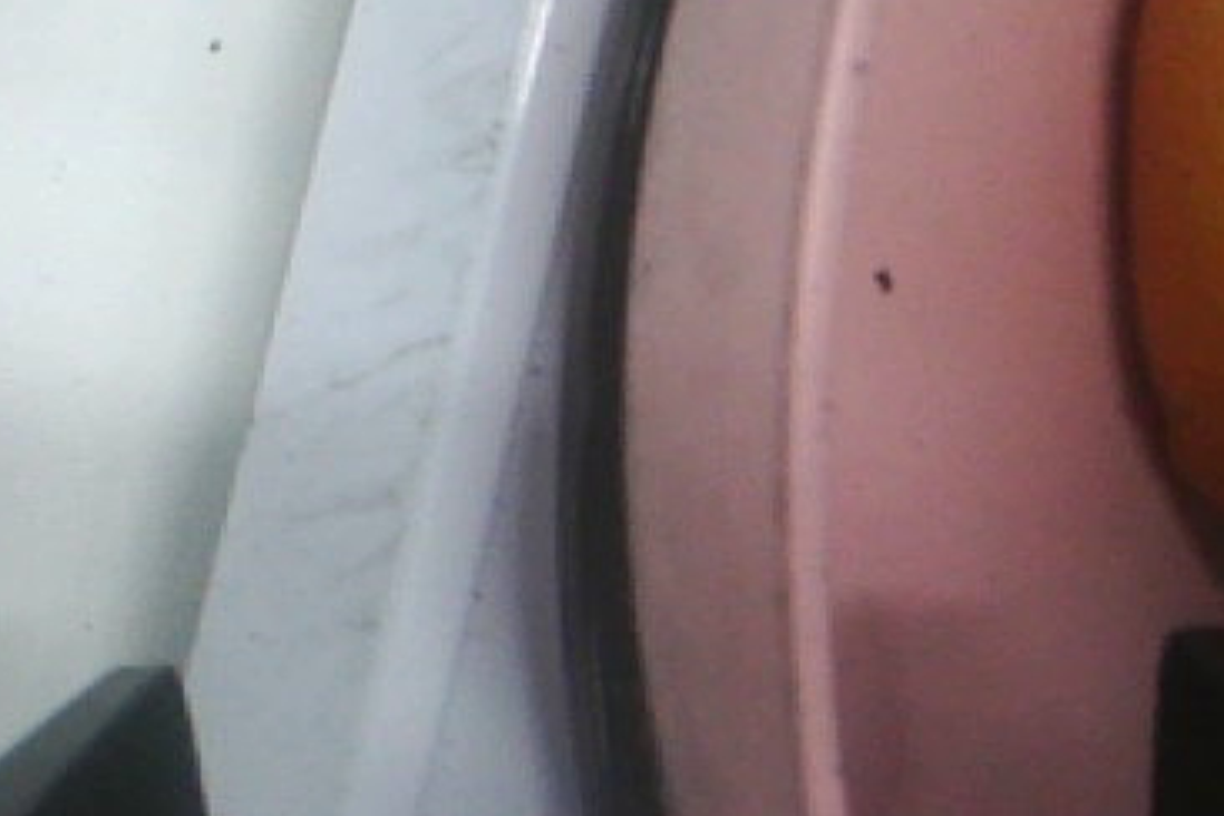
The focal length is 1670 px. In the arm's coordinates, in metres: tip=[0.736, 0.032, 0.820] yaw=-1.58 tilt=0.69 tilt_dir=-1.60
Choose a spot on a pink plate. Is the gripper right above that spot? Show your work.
Pink plate: pixel (974, 429)
Spot straight below the gripper: (660, 765)
Offset right in the picture: about 0.057 m
Offset up in the picture: about 0.004 m
Picture right, in the arm's axes = (cos(yaw), sin(yaw)) = (cos(-1.58), sin(-1.58)) = (-0.009, -1.000)
Picture up, in the arm's axes = (-sin(yaw), cos(yaw)) = (1.000, -0.009)
Move = offset right * picture right + offset up * picture up = 0.057 * (-0.009, -1.000) + 0.004 * (1.000, -0.009) = (0.003, -0.057) m
Target = tip + move = (0.736, 0.032) + (0.003, -0.057) = (0.739, -0.025) m
Length of the move = sqrt(0.003^2 + (-0.057)^2) = 0.057 m
Lined up (within 0.02 m)? 0.057 >= 0.02, so no
